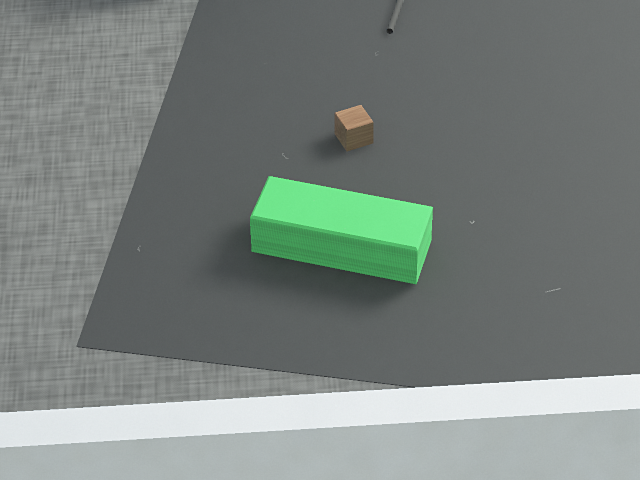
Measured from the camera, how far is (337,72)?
4.130 feet

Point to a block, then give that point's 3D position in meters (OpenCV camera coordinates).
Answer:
[341,229], at (0.014, -0.007, 1.094)

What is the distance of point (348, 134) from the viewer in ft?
3.891

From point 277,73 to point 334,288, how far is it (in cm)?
22.2

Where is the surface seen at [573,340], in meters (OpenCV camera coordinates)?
(0.159, 0.063, 1.071)

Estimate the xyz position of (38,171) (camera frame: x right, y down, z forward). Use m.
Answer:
(-0.196, -0.048, 1.188)

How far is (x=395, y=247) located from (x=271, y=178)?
102 mm

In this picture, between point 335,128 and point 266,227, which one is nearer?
point 266,227

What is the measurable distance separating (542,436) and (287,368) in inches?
11.94

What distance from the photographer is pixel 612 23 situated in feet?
4.252

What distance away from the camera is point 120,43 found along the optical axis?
128.7 centimetres

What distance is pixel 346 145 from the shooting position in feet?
3.914

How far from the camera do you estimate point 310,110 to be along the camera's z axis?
1.229 meters

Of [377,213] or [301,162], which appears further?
[301,162]

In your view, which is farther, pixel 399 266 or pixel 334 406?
pixel 399 266

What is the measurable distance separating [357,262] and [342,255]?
0.035ft

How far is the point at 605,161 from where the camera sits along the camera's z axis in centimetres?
118.7

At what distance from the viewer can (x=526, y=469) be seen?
79.7cm
